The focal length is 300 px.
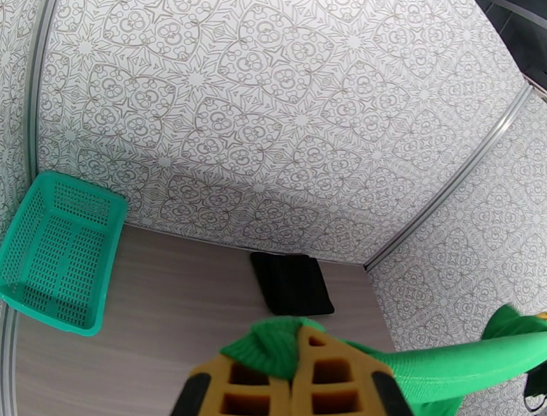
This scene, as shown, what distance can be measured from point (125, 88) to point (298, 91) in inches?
14.01

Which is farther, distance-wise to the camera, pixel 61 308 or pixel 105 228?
pixel 105 228

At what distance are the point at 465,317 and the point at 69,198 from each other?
1.22 metres

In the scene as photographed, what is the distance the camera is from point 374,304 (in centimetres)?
103.3

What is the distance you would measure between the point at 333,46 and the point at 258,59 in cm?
15.5

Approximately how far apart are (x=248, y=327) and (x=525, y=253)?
857 millimetres

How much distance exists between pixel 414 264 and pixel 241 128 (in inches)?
31.69

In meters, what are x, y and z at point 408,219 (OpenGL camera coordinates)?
(0.497, -0.044, -1.000)

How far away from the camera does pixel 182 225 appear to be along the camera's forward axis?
2.541ft

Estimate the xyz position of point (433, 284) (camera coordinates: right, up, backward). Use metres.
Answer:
(0.569, -0.275, -0.903)

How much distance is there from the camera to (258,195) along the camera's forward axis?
757mm

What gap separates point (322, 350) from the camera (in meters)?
0.07

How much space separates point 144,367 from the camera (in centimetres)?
49.7

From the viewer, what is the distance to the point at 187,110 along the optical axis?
55.2cm

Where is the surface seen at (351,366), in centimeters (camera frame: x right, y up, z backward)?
(2.0, -4.1, -6.5)

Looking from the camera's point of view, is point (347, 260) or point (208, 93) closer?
point (208, 93)

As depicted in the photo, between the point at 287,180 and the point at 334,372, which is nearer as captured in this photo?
the point at 334,372

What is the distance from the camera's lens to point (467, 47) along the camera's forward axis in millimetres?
536

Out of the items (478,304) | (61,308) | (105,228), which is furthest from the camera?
(478,304)

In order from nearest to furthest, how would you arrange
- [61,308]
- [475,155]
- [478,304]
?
[61,308], [478,304], [475,155]

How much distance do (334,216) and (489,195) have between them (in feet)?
1.80

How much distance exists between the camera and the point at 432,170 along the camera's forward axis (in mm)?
844

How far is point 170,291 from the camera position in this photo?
0.67 m
